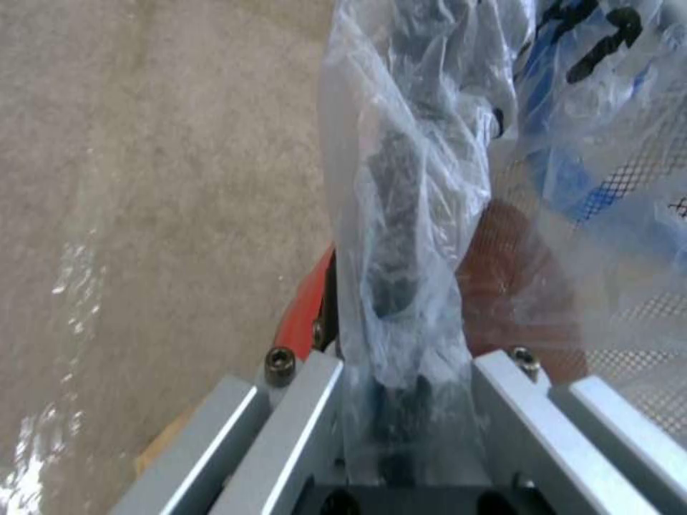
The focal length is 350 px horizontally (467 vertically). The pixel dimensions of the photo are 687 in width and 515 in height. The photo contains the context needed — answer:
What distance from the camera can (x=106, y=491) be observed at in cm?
33.2

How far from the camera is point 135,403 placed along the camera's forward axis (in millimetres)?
367

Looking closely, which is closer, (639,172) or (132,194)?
(639,172)

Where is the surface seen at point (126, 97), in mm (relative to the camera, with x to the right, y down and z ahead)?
(-307, -167, 493)

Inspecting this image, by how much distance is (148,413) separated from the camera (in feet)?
1.21

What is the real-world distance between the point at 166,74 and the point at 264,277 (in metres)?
0.29

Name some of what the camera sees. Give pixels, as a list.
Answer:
- red wall [308, 307]
- bunched liner [400, 214]

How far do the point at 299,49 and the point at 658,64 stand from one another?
64.8 centimetres

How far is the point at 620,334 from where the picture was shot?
0.19 meters

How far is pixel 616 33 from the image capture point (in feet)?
0.44

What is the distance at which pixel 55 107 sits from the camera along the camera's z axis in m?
0.44

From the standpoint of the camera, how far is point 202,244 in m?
0.46

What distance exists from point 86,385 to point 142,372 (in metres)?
0.05

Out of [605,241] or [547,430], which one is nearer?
[547,430]

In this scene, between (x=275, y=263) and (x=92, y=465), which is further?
(x=275, y=263)

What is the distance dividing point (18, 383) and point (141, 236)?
0.16 m

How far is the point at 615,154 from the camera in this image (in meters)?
0.16

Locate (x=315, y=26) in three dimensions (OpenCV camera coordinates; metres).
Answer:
(-0.058, -0.368, 0.748)
